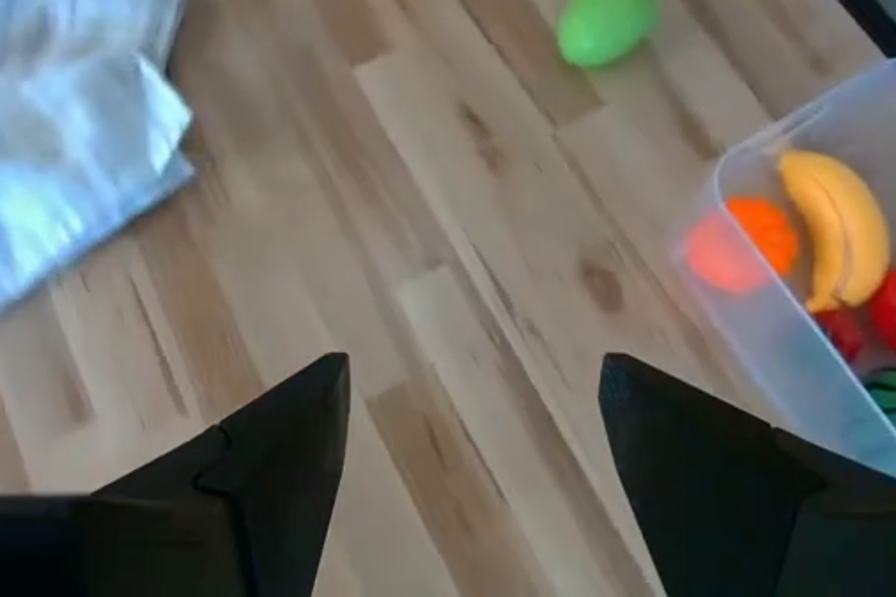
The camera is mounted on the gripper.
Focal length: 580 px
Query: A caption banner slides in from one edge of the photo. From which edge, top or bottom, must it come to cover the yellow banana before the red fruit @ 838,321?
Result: top
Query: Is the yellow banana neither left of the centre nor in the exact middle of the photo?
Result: yes
